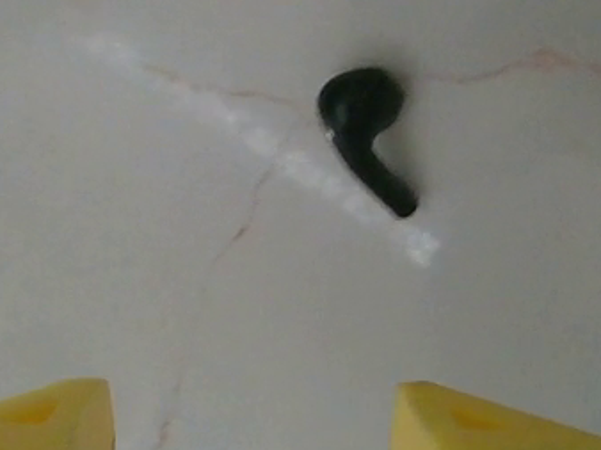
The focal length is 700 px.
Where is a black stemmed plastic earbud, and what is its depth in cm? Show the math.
Location: (361, 100)
Opposite edges: (356, 70), (372, 190)
Size in the image = sqrt((372 - 356)^2 + (190 - 70)^2) = 121 px
Physical size: about 2.4 cm
Distance from the camera = focal length * physical size / size in the image = 700 * 2.4 / 121 = 13.9 cm
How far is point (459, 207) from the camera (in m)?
0.142
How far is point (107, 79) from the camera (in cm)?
16.1
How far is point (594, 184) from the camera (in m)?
0.131
